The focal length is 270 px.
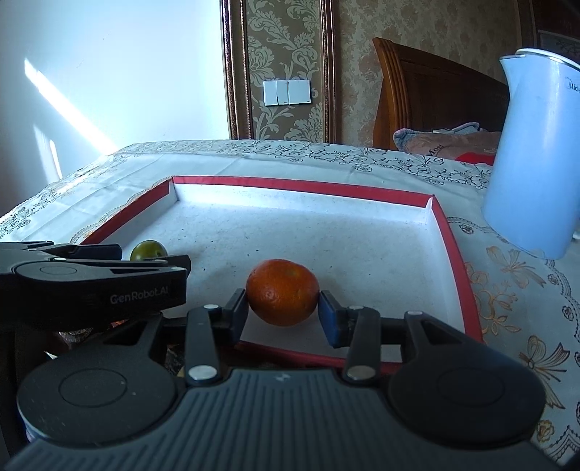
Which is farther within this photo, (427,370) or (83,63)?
(83,63)

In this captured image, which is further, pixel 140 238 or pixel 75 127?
pixel 75 127

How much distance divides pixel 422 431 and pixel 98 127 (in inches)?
41.96

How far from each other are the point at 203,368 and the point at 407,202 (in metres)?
0.259

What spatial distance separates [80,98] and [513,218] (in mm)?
1163

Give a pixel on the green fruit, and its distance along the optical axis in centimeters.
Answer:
(149,251), 20.5 centimeters

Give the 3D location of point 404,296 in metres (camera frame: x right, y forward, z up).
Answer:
(0.092, 0.186, -0.051)

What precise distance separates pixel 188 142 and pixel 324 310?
650mm

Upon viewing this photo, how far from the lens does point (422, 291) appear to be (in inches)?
7.37

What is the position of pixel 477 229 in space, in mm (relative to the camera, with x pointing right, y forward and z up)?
(228, 256, 0)

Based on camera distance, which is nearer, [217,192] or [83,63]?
[217,192]

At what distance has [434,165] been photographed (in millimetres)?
448

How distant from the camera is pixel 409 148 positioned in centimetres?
90.9

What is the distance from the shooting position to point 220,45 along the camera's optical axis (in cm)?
72.4

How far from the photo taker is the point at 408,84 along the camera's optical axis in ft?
3.143

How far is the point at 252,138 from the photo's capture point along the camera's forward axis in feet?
2.986

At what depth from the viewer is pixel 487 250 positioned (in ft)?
0.727

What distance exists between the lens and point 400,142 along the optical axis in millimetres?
982
